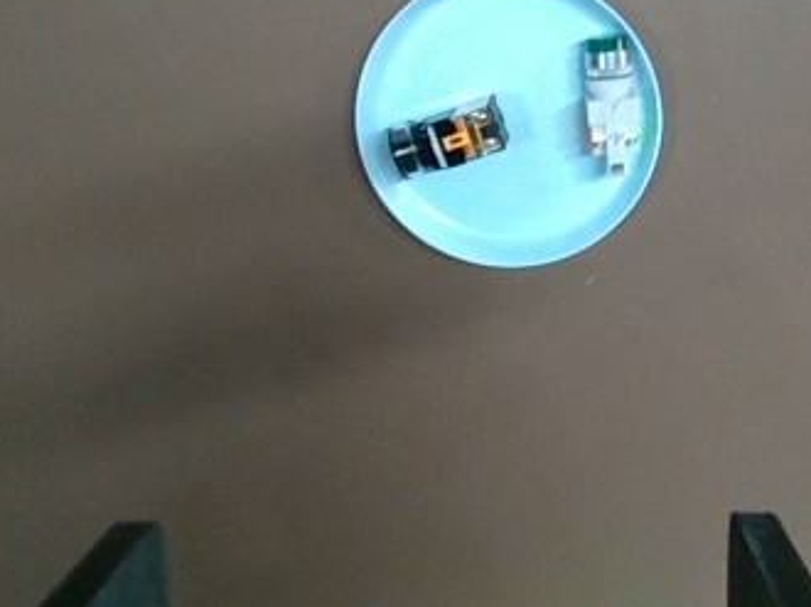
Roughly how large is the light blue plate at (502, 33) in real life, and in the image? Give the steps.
Actual size: about 18.4 cm
Edge pixels: (401, 11), (615, 224)
Size in pixels = sqrt((615 - 401)^2 + (224 - 11)^2) = 302 px
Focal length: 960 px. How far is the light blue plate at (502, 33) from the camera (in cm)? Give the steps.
Depth = focal length * actual size / size in pixels = 960 * 18.4 / 302 = 58.5 cm
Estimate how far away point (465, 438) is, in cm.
65.4
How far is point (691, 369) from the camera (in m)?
0.631
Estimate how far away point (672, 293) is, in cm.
61.6
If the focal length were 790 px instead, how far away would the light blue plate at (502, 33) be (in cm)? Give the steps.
Depth = focal length * actual size / size in pixels = 790 * 18.4 / 302 = 48.1 cm
